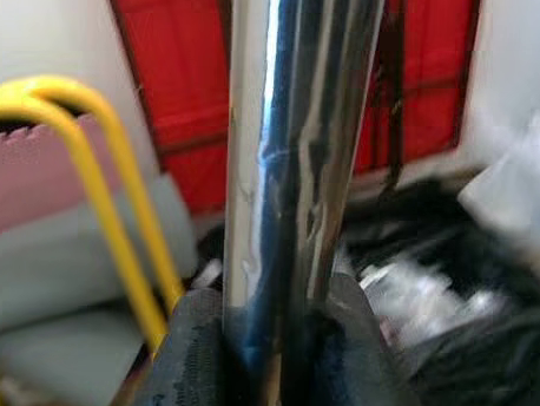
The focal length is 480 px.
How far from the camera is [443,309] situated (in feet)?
3.299

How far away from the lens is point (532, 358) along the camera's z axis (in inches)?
37.41

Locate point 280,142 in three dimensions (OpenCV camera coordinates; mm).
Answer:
(1, -8, 65)

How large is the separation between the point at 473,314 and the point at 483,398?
165 mm

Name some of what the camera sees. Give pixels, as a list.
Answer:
- chrome pole [292, 137]

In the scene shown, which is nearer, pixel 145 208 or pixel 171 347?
pixel 171 347

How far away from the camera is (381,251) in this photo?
107.6 centimetres

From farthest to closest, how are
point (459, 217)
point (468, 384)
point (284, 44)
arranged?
point (459, 217) → point (468, 384) → point (284, 44)

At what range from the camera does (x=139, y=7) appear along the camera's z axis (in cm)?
101.9

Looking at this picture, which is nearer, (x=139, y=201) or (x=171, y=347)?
(x=171, y=347)

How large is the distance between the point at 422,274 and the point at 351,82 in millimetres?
1048

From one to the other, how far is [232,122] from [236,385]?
0.044 metres

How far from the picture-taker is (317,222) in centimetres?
6.9

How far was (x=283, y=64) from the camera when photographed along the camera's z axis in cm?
6.2

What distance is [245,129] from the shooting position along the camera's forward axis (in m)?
0.066

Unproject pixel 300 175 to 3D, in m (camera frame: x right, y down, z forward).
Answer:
(0.004, -0.004, 0.066)

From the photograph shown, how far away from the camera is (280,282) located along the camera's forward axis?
0.071 m

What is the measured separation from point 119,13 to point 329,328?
42.40 inches
